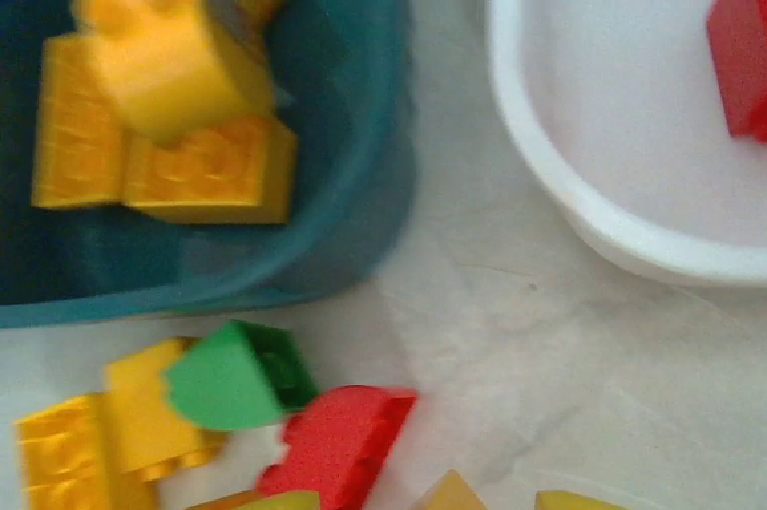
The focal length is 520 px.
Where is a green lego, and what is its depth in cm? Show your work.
Position in the image: (243, 377)
Endpoints: (176, 409), (296, 350)
Apparent size = √((296 - 176)² + (409 - 350)²) = 134 px
Actual size ≈ 4.1 cm
Depth = focal length · actual size / apparent size = 520 · 4.1 / 134 = 15.9 cm
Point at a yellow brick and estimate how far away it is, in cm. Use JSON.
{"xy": [81, 145], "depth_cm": 18.2}
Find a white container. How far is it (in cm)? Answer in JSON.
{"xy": [606, 86], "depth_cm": 15.7}
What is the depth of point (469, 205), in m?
0.168
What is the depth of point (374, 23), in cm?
10.9
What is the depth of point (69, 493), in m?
0.169
